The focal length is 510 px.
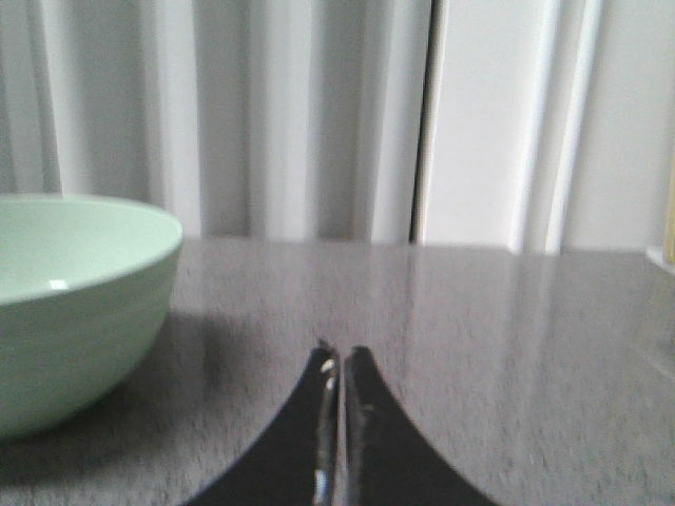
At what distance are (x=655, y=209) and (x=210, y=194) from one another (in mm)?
575

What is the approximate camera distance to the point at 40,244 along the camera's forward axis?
1.218ft

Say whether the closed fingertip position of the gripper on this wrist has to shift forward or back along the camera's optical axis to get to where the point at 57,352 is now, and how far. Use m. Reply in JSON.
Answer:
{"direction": "forward", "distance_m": 0.115}

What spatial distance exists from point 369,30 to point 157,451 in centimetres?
52.0

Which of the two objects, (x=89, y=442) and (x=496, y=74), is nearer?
(x=89, y=442)

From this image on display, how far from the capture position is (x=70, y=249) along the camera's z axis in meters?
0.375

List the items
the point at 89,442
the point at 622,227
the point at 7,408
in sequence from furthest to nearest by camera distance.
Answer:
the point at 622,227 → the point at 89,442 → the point at 7,408

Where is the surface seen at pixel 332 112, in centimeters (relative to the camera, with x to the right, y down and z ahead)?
(-1.1, -16.0, 63.6)

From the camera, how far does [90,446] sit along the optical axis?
0.889 feet

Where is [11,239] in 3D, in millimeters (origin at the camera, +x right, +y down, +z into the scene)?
(-231, -2, 364)

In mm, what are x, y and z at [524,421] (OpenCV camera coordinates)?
(109, 107, 311)

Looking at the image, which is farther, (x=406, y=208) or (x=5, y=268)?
(x=406, y=208)

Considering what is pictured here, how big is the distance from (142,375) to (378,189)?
401 millimetres

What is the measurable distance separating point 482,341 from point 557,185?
1.051 ft

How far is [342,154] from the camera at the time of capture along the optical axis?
0.663 meters

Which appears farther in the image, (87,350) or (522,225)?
(522,225)

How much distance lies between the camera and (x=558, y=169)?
64.3 centimetres

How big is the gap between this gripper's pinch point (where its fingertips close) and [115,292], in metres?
0.163

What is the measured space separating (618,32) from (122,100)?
1.948 ft

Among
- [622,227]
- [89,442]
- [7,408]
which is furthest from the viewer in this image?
[622,227]

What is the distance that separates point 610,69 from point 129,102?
0.580 meters

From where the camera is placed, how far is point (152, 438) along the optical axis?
10.97 inches

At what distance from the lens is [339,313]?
44.9cm

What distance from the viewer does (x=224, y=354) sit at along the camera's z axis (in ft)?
1.211

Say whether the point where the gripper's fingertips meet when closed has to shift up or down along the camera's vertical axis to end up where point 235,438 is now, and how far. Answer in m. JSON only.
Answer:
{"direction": "down", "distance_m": 0.075}

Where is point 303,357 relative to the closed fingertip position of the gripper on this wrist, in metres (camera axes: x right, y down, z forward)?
(-0.028, 0.052, 0.255)

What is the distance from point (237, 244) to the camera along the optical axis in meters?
0.640
